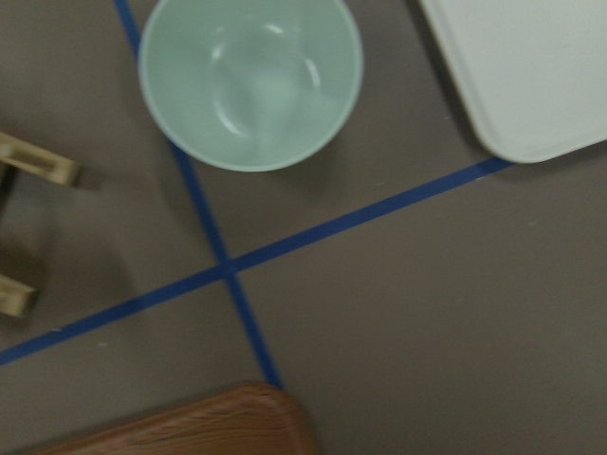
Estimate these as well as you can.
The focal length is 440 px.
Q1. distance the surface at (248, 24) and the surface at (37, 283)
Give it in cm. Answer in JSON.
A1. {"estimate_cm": 25.2}

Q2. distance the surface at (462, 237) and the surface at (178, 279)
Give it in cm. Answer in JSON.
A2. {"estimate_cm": 20.7}

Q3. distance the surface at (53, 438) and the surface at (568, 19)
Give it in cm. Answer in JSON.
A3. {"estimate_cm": 48.8}

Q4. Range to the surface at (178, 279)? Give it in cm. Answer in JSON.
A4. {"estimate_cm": 32.7}

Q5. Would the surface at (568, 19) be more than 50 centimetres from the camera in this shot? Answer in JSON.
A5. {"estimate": false}

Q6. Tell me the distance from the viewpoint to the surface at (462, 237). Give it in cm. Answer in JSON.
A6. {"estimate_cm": 30.8}

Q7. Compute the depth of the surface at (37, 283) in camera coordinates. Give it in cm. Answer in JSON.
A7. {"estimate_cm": 33.8}

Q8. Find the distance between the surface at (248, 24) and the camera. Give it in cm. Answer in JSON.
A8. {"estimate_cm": 31.5}

